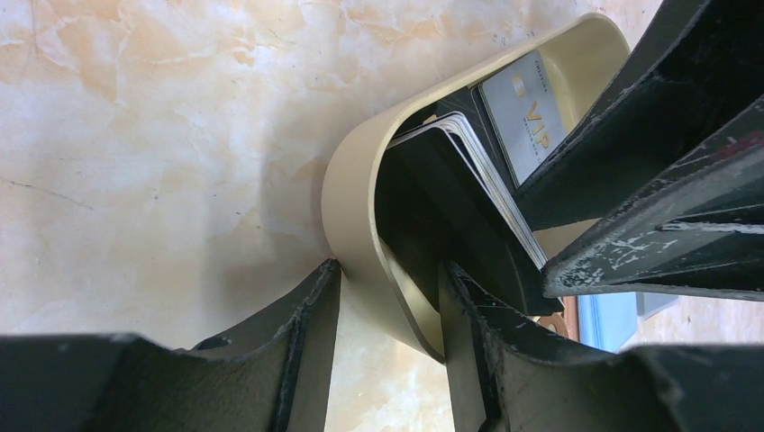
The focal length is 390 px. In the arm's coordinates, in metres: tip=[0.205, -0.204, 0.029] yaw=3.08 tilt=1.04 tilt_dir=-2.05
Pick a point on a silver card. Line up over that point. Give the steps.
Silver card: at (518, 94)
Where the gripper would land: (383, 266)
Error right in the image ≈ 0.085 m
Error up in the image ≈ 0.086 m
Image right, in the arm's axes = (cos(yaw), sin(yaw)) = (cos(3.08), sin(3.08)) = (-0.998, 0.062)
Image up, in the arm's axes = (-sin(yaw), cos(yaw)) = (-0.062, -0.998)
Move = error right × image right + error up × image up = 0.085 × (-0.998, 0.062) + 0.086 × (-0.062, -0.998) = (-0.090, -0.081) m
New position = tip + move = (0.205, -0.204) + (-0.090, -0.081) = (0.115, -0.285) m
Length of the move = √((-0.090)² + (-0.081)²) = 0.121 m
Lined up to begin with (within 0.02 m)? 0.121 ≥ 0.02, so no
